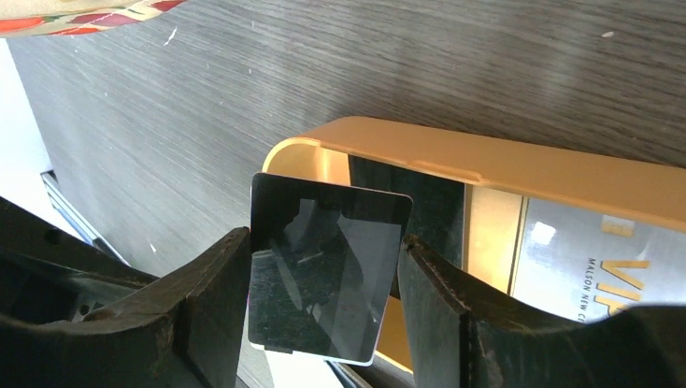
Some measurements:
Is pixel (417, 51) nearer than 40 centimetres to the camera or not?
yes
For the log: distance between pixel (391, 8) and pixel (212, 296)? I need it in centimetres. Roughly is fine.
about 13 centimetres
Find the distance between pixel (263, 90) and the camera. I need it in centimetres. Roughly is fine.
about 23 centimetres
